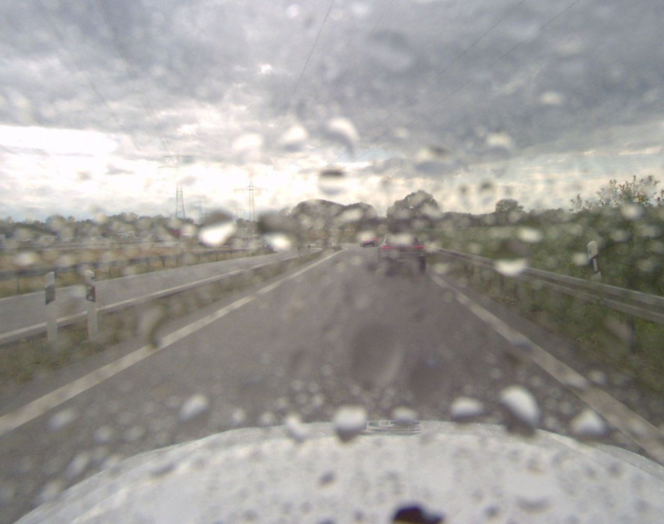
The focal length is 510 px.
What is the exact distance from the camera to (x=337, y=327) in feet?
26.9

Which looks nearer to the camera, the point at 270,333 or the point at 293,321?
the point at 270,333

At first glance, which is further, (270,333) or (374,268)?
(374,268)

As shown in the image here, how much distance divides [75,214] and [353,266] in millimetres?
11089

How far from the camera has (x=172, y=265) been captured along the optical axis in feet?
110

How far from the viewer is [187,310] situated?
35.6ft

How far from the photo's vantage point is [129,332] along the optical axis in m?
8.16

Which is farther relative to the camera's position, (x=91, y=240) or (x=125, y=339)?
(x=125, y=339)

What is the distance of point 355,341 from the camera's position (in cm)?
702

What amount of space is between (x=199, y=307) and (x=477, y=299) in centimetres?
608

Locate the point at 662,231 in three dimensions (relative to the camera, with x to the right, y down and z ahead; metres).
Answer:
(8.19, -0.72, 11.83)

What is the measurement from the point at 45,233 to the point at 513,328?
7.11m

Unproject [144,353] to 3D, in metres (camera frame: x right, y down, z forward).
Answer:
(-2.37, 1.15, 6.80)

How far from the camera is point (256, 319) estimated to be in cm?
930

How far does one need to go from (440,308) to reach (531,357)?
12.7 ft

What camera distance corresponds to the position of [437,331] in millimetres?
7675

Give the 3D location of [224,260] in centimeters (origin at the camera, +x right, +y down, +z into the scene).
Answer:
(-777, -17, 3802)

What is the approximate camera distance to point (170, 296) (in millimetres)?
13423

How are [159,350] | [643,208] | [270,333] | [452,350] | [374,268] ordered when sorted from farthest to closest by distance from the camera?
[374,268] > [643,208] > [270,333] > [159,350] > [452,350]

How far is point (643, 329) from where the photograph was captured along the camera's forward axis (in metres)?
7.56

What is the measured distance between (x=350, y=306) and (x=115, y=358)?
5183 millimetres

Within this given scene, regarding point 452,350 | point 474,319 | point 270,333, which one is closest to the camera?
point 452,350

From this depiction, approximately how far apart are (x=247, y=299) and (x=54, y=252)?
480 cm
